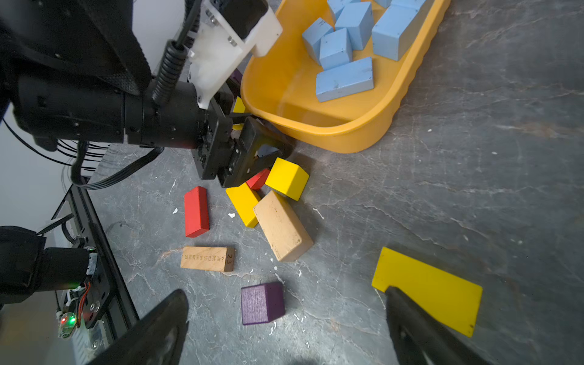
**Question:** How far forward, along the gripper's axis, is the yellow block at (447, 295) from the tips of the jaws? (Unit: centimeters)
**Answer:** roughly 2.8 centimeters

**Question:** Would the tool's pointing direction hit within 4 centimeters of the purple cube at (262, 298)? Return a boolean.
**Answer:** false

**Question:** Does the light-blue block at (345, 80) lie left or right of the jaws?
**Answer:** right

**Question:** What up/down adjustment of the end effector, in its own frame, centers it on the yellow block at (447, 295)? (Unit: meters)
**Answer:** 0.036 meters down

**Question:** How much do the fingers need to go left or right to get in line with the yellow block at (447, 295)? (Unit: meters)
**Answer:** 0.107 meters right

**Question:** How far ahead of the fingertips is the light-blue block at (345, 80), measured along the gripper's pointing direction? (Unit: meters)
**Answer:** roughly 0.180 meters

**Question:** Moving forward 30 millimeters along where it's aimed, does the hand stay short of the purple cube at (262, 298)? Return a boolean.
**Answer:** true

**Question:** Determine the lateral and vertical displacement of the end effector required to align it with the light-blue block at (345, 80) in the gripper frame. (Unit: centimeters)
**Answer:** 6.3 centimeters right / 8.0 centimeters up

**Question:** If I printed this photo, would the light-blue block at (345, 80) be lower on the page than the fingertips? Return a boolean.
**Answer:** false

